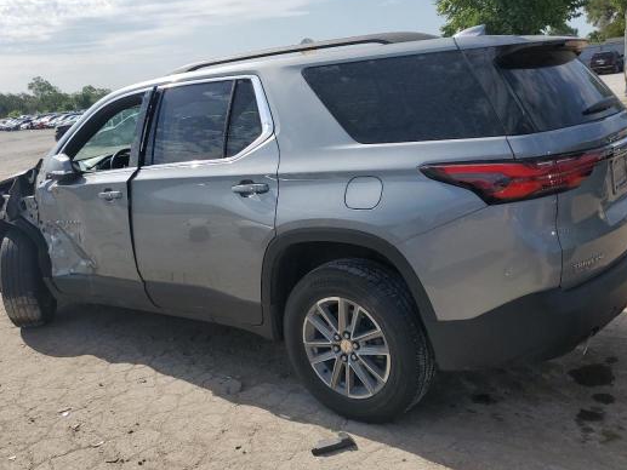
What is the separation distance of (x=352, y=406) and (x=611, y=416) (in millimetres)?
1268

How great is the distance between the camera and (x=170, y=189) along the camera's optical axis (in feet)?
12.8

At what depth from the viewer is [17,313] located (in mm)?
5236

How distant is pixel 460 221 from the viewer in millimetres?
2804

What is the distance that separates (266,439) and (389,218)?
133 cm

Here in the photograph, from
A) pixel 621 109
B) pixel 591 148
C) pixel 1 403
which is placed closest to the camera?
pixel 591 148

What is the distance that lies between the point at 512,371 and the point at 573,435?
0.72 m

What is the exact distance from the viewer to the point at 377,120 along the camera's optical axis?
3113mm

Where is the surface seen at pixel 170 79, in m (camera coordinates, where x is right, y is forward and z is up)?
(-0.91, 4.14, 0.99)

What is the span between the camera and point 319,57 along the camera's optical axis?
3.41 m

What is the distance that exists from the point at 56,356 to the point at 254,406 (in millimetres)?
1843

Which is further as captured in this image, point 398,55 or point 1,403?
point 1,403

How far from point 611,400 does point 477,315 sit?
1071 mm

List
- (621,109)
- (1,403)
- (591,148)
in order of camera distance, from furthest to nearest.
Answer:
1. (1,403)
2. (621,109)
3. (591,148)

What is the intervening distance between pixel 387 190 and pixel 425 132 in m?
0.31

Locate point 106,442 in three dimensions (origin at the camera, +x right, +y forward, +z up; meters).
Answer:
(-1.10, 3.51, -1.10)

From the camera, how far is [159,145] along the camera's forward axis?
411 cm

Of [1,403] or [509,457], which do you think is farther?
[1,403]

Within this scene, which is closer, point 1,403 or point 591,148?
point 591,148

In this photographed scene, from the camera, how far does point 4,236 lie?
17.7 feet

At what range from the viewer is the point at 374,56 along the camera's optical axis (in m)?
3.20

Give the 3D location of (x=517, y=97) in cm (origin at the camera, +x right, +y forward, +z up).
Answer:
(87, 281, 59)

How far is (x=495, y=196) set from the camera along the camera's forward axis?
9.00 ft
